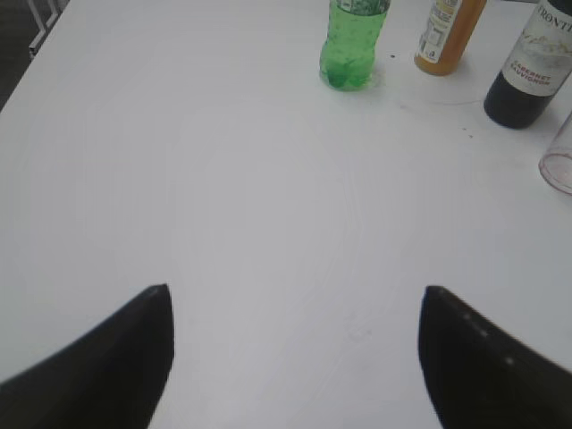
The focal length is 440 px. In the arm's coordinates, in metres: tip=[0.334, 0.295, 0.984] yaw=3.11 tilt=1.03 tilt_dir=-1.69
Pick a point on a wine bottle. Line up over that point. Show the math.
Wine bottle: pixel (537, 67)
Where the gripper would land: below the picture
Offset right in the picture ≈ 0.228 m
Offset up in the picture ≈ 0.285 m
Picture right, in the arm's axes = (cos(yaw), sin(yaw)) = (cos(3.11), sin(3.11)) = (-1.000, 0.032)
Picture up, in the arm's axes = (-sin(yaw), cos(yaw)) = (-0.032, -1.000)
Move = offset right × picture right + offset up × picture up = 0.228 × (-1.000, 0.032) + 0.285 × (-0.032, -1.000) = (-0.237, -0.278) m
New position = tip + move = (0.334, 0.295) + (-0.237, -0.278) = (0.097, 0.017) m
Length of the move = √((-0.237)² + (-0.278)²) = 0.365 m
Lined up to begin with (within 0.02 m)? 0.365 ≥ 0.02, so no
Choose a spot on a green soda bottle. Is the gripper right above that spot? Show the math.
Green soda bottle: pixel (356, 20)
Where the gripper would land: below the picture
Offset right in the picture ≈ 0.072 m
Offset up in the picture ≈ 0.336 m
Picture right, in the arm's axes = (cos(yaw), sin(yaw)) = (cos(3.11), sin(3.11)) = (-1.000, 0.032)
Picture up, in the arm's axes = (-sin(yaw), cos(yaw)) = (-0.032, -1.000)
Move = offset right × picture right + offset up × picture up = 0.072 × (-1.000, 0.032) + 0.336 × (-0.032, -1.000) = (-0.083, -0.334) m
New position = tip + move = (0.334, 0.295) + (-0.083, -0.334) = (0.251, -0.039) m
Length of the move = √((-0.083)² + (-0.334)²) = 0.344 m
Lined up (within 0.02 m)? 0.344 ≥ 0.02, so no
